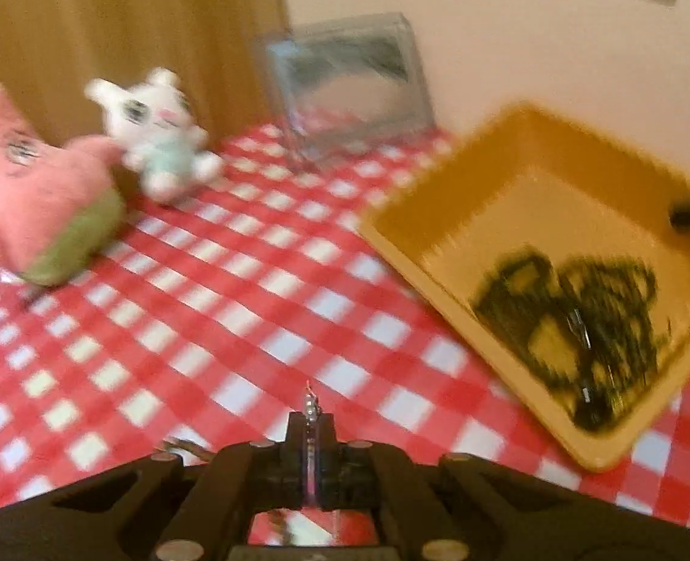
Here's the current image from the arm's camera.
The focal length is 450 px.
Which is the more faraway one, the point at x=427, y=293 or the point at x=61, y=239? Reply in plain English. Comparing how far the point at x=427, y=293 and the point at x=61, y=239 are from the camera, the farther is the point at x=61, y=239.
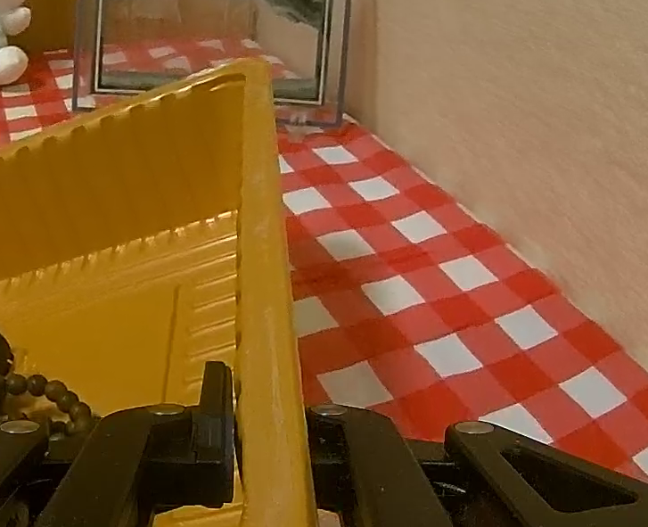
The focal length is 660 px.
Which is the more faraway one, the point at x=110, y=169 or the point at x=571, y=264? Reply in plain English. Comparing how far the point at x=110, y=169 and the point at x=571, y=264 are from the camera, the farther is the point at x=571, y=264.
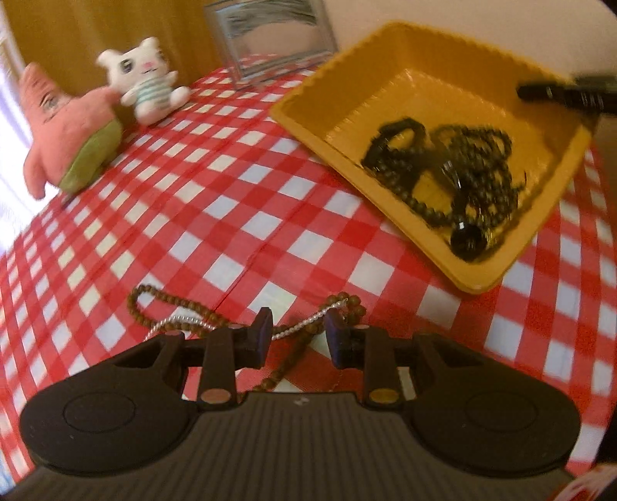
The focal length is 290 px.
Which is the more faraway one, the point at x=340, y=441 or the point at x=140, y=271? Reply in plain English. Comparing how far the point at x=340, y=441 and the point at x=140, y=271 are from the camera, the farther is the point at x=140, y=271.
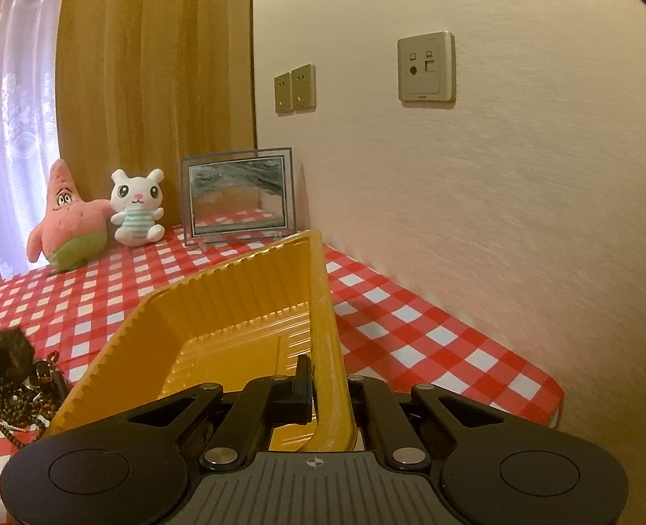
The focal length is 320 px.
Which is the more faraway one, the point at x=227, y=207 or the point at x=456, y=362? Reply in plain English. Comparing how far the point at x=227, y=207 and the point at x=456, y=362 are from the camera, the farther is the point at x=227, y=207.
